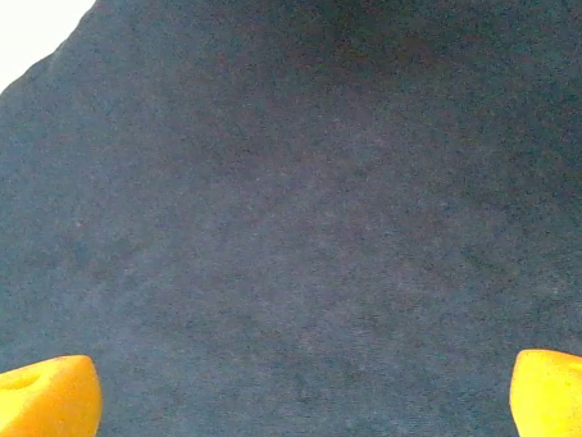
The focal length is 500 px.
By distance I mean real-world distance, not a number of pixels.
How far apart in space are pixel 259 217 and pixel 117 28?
0.095m

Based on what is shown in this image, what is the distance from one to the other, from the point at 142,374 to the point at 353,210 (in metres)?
0.110

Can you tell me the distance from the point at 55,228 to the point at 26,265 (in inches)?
1.03

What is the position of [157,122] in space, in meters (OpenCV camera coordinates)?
(-0.050, -0.036, 0.187)

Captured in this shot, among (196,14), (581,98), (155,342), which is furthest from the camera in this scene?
(155,342)

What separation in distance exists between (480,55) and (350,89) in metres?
0.039

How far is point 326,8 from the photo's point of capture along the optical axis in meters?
0.155

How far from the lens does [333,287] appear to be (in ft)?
0.537

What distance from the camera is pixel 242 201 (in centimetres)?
17.5

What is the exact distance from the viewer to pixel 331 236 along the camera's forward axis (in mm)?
162

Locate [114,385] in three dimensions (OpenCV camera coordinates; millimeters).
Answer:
(-72, 68, 210)

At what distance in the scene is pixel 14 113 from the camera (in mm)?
221

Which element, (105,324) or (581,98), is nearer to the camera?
(581,98)

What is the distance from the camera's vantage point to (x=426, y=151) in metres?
0.147

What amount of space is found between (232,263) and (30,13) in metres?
0.143

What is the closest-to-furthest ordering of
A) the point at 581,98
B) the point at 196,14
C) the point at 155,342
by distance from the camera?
the point at 581,98 → the point at 196,14 → the point at 155,342

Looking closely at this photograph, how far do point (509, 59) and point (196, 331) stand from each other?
0.139 metres

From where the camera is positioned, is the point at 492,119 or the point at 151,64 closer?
the point at 492,119

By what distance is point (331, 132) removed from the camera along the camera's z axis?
0.159 m

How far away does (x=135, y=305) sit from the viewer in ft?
0.659

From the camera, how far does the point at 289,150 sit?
0.543 feet

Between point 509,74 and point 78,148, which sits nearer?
point 509,74

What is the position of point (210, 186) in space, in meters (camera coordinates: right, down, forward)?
(-0.029, -0.012, 0.180)
